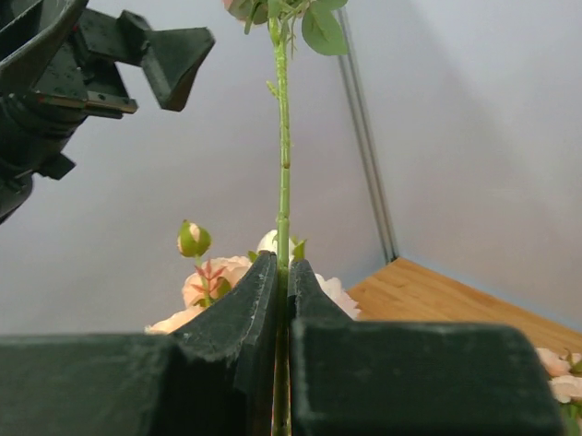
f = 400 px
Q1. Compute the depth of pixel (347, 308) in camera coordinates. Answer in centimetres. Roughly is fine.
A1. about 26 centimetres

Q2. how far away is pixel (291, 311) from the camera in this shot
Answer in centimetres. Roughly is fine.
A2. about 9 centimetres

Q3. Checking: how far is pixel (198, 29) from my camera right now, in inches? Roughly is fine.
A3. about 11 inches

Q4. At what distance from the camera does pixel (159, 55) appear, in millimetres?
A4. about 317 millimetres

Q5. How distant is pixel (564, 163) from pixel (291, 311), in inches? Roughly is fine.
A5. about 25 inches

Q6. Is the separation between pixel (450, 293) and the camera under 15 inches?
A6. no

